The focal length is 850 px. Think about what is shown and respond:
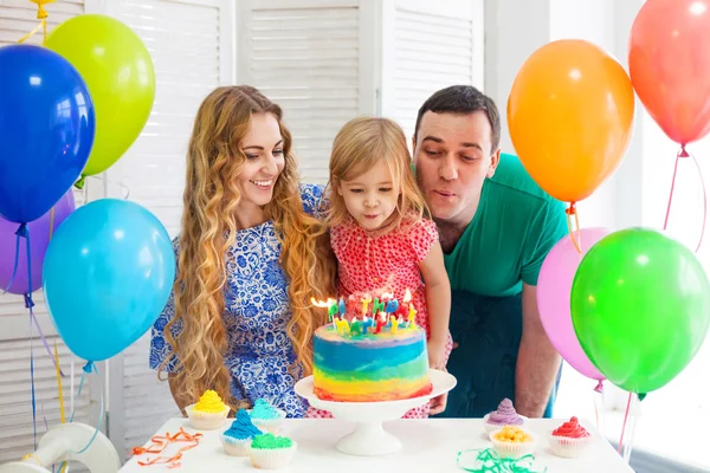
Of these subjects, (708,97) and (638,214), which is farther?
(638,214)

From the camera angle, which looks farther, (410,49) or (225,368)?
(410,49)

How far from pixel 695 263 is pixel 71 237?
119cm

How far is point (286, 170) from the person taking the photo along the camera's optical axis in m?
2.42

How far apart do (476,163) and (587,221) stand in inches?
65.2

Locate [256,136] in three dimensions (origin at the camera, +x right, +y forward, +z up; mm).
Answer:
(-270, 2320, 273)

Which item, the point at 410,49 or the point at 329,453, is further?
the point at 410,49

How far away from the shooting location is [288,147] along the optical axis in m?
2.45

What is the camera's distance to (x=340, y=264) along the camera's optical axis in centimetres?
242

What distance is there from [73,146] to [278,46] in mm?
1981

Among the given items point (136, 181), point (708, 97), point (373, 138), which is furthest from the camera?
point (136, 181)

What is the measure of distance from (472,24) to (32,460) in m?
2.78

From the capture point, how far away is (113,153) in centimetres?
192

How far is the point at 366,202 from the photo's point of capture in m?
2.24

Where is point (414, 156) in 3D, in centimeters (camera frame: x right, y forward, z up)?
(17, 243, 23)

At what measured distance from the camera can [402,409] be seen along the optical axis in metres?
1.66

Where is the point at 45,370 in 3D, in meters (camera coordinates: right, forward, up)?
(-1.15, 3.15, -0.50)

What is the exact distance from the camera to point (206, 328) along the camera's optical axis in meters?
2.26

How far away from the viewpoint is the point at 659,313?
1511 mm

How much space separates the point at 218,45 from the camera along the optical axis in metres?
3.48

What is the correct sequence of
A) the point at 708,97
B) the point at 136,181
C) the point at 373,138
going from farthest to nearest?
the point at 136,181 > the point at 373,138 > the point at 708,97

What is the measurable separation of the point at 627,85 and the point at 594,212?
7.02 ft

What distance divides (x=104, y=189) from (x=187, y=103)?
1.69ft
